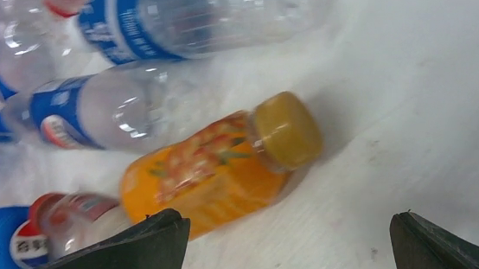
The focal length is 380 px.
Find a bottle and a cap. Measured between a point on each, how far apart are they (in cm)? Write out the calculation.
Bottle: pixel (215, 176), depth ~ 19.2 cm
Cap: pixel (286, 126), depth ~ 18.8 cm
Difference across the image ~ 4.4 cm
Depth difference = 19.2 - 18.8 = 0.4 cm
Total distance = sqrt(difference across the image**2 + depth difference**2) = sqrt(4.4**2 + 0.4**2) = 4.4 cm
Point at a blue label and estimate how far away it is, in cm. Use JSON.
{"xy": [9, 245], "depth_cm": 33.0}
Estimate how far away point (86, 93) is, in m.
0.25
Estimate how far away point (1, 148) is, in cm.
37.4
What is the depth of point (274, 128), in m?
0.19
